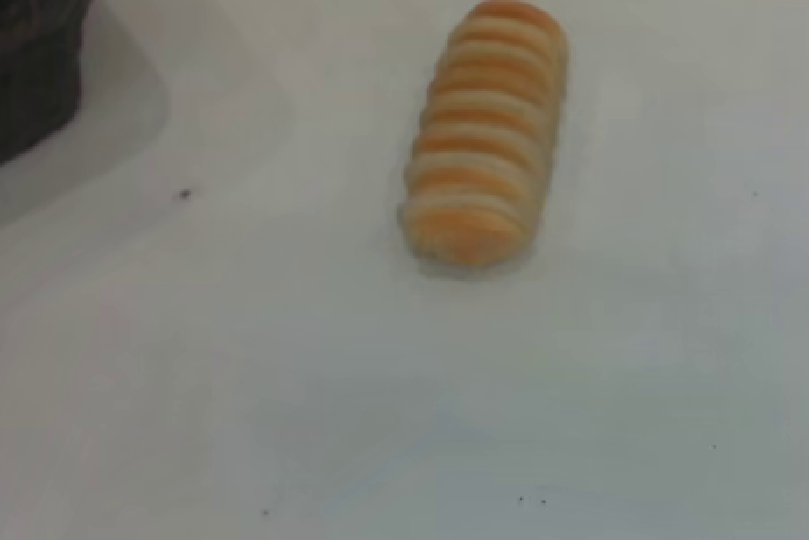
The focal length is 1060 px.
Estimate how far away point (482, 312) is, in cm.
48.2
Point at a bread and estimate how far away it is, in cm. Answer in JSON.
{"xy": [482, 132], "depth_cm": 47.6}
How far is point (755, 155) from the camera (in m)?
0.523
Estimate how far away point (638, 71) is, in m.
0.547
